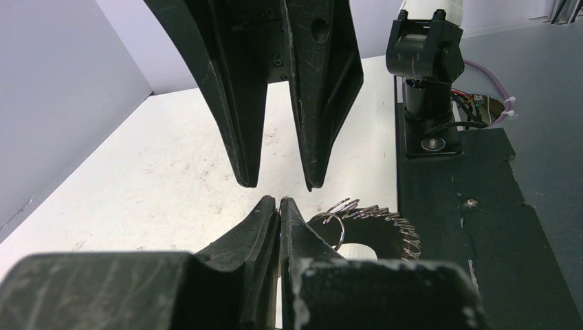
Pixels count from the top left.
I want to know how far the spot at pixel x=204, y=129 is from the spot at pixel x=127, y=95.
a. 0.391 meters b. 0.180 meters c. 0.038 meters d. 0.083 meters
a.
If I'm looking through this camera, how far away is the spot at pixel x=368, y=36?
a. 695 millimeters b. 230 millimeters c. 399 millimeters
a.
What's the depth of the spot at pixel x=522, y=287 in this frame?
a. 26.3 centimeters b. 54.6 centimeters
a.
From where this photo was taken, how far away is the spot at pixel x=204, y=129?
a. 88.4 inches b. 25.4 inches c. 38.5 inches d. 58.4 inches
b.
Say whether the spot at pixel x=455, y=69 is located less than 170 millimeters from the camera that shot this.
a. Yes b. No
b.
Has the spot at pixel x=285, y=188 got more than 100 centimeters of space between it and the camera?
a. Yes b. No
b.
